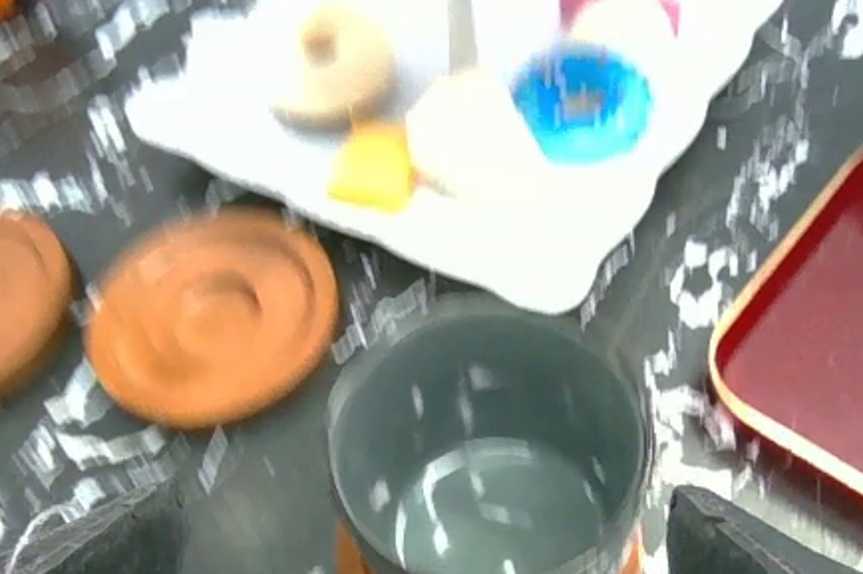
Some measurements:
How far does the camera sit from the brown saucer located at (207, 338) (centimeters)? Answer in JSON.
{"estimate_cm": 36.9}
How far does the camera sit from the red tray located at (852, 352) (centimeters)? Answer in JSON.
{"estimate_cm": 34.4}
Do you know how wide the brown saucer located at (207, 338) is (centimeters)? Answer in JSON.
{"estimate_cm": 10.9}
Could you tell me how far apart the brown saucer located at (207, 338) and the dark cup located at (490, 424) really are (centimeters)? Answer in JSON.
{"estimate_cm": 14.6}
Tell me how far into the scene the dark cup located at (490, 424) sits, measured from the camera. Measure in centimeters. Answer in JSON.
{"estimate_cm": 29.1}
